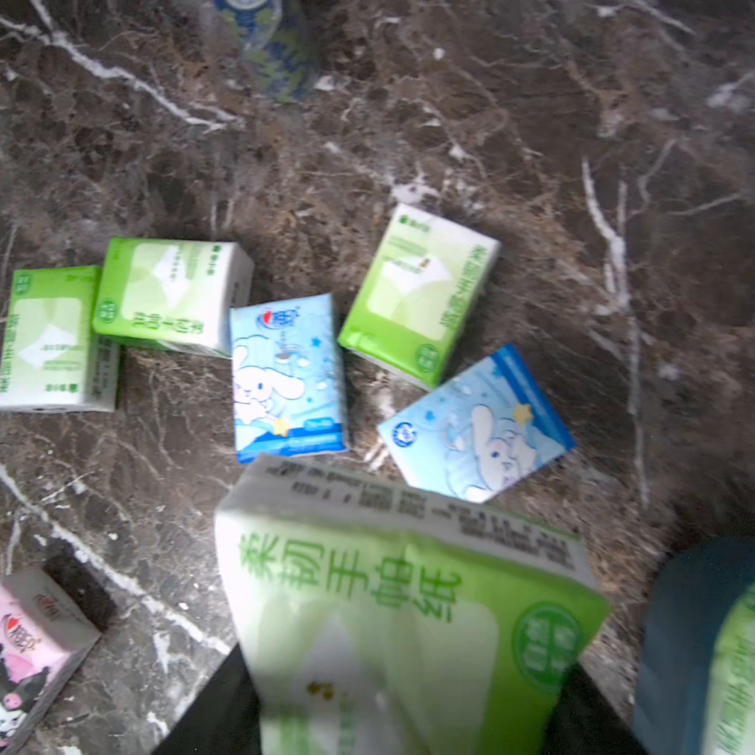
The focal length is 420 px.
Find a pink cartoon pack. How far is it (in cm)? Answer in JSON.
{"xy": [12, 659], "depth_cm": 20.3}
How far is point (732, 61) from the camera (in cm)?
22.4
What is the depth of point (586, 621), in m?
0.070
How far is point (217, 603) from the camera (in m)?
0.222
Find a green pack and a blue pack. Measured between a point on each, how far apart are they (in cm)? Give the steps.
Green pack: pixel (431, 265), depth ≈ 20.0 cm
Blue pack: pixel (289, 394), depth ≈ 20.3 cm
Difference across the image ≈ 8.8 cm
Depth difference = 20.3 - 20.0 = 0.3 cm
Distance = √(difference across the image² + depth difference²) = √(8.8² + 0.3²) = 8.8 cm
